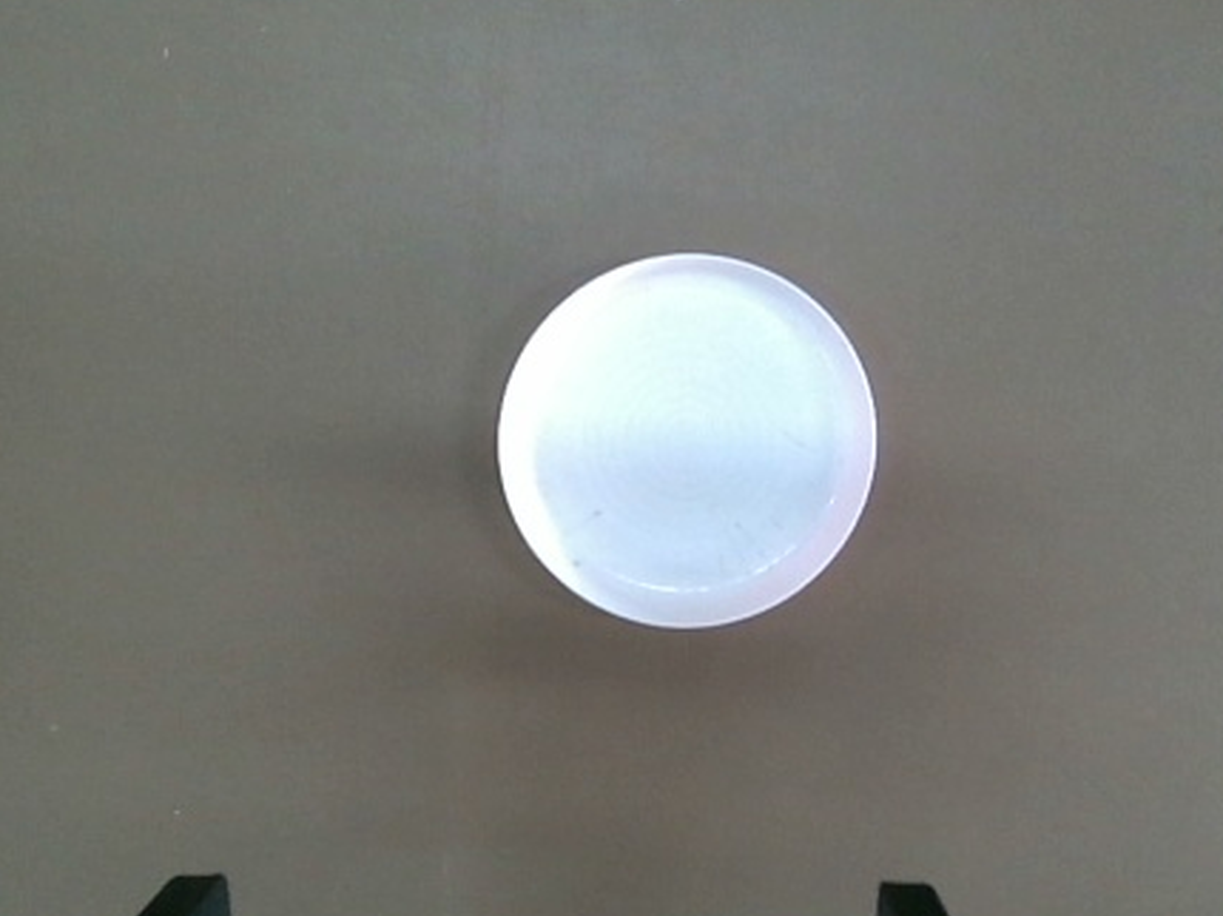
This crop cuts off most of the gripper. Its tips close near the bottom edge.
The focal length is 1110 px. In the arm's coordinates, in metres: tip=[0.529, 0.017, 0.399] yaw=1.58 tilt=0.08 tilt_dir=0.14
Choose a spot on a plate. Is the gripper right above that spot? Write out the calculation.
Plate: at (692, 439)
Where the gripper would land: (597, 470)
Error right in the image ≈ 0.048 m
Error up in the image ≈ 0.016 m
Image right, in the arm's axes = (cos(yaw), sin(yaw)) = (cos(1.58), sin(1.58)) = (-0.009, 1.000)
Image up, in the arm's axes = (-sin(yaw), cos(yaw)) = (-1.000, -0.009)
Move = error right × image right + error up × image up = 0.048 × (-0.009, 1.000) + 0.016 × (-1.000, -0.009) = (-0.016, 0.048) m
Goal = tip + move = (0.529, 0.017) + (-0.016, 0.048) = (0.513, 0.065) m
Length of the move = √((-0.016)² + 0.048²) = 0.051 m
Lined up (within 0.02 m)? 0.051 ≥ 0.02, so no
